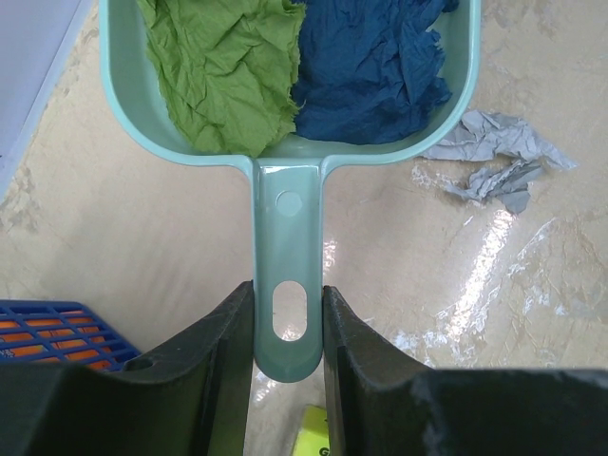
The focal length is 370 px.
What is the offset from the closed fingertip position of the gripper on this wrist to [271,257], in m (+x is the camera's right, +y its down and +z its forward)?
(-0.006, -0.014, -0.009)

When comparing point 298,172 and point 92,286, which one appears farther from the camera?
point 92,286

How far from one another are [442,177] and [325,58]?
0.816 ft

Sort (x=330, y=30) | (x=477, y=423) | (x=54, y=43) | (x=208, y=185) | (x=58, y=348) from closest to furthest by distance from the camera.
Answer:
(x=477, y=423) < (x=330, y=30) < (x=58, y=348) < (x=208, y=185) < (x=54, y=43)

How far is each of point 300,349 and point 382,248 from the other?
0.229 m

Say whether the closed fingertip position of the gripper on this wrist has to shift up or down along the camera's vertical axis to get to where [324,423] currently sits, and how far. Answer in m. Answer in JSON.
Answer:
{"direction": "down", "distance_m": 0.143}

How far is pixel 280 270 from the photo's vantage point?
14.0 cm

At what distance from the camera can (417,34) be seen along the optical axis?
0.132 meters

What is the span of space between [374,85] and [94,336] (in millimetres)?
345

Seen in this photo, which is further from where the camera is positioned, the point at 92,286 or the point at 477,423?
the point at 92,286

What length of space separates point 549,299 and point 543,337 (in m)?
0.035

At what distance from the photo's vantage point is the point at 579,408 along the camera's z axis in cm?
3.1

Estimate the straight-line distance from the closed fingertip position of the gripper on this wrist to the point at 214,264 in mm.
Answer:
246

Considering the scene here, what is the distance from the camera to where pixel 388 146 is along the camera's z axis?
14.1cm

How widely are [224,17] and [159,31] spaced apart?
2.9 cm

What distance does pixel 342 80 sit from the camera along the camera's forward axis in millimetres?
137

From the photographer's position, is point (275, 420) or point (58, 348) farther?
point (275, 420)

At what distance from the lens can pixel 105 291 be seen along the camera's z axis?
391 mm

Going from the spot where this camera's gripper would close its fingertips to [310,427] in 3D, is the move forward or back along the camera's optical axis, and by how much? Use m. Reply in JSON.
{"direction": "forward", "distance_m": 0.160}

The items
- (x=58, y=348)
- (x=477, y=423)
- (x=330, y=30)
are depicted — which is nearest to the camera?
(x=477, y=423)

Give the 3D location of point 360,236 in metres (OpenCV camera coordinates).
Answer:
(0.049, 0.005, 0.360)

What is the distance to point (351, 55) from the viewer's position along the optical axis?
0.135 meters

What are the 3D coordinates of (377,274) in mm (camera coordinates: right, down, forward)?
(65, 41, 354)

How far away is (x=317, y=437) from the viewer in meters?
0.300

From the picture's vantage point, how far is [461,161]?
0.353 metres

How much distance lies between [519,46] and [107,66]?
373 mm

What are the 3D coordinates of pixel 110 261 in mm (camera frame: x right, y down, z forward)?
(-213, 33, 393)
